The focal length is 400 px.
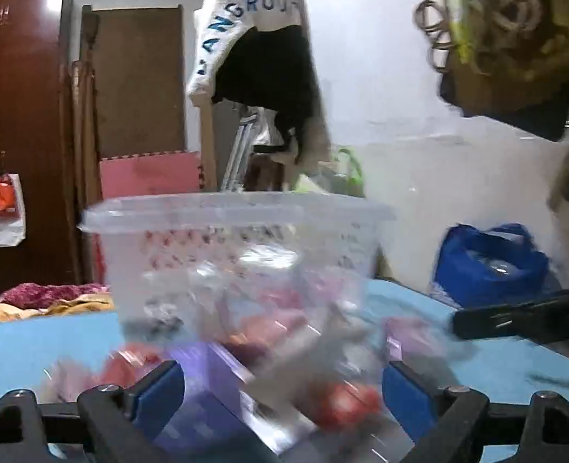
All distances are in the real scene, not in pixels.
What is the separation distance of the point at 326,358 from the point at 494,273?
0.593 metres

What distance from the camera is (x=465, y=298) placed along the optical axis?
72.8 cm

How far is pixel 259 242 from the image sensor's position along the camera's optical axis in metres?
0.337

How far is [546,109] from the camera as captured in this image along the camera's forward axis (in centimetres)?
52.8

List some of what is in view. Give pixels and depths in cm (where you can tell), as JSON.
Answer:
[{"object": "pale blue table", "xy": [12, 341], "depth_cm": 33.8}, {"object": "clear perforated plastic basket", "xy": [236, 238]}]

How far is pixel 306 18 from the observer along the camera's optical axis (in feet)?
4.923

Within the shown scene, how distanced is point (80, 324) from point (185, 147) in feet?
9.109

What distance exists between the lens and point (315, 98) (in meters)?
1.510

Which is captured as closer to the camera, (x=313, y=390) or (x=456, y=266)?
(x=313, y=390)

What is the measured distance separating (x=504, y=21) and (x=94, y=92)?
9.316 ft

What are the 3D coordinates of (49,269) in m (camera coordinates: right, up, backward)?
(-1.451, -0.202, -2.189)

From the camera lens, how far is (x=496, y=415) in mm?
85

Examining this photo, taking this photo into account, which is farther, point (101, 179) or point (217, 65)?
point (101, 179)

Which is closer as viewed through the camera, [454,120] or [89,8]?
[454,120]

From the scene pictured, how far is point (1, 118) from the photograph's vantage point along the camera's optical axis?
1.950m

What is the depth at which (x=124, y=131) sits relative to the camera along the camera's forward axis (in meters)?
2.777

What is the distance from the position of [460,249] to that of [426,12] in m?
0.496

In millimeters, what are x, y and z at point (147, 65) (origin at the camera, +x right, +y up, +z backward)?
(-1029, 1288, -2781)
